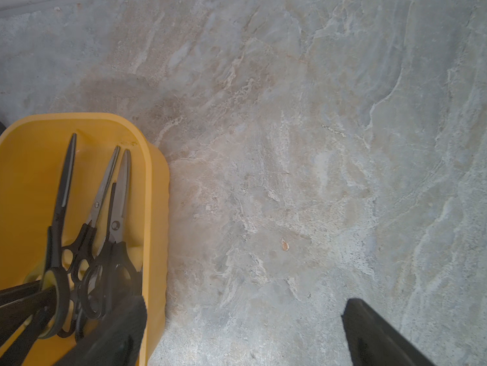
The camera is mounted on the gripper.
Q: Relative to the gripper, is the scissors @ (110, 264) positioned on the left or the right in this image?
(A) right (B) left
A: (B)
Q: Is the shallow mustard-yellow plastic storage box @ (26, 164) to the right of the tool center point of the end effector?
(A) No (B) Yes
A: (A)
Q: The scissors @ (110, 264) stays where it is. Does the shallow mustard-yellow plastic storage box @ (26, 164) need to move up or down in the image to get there?
(A) up (B) down
A: (B)
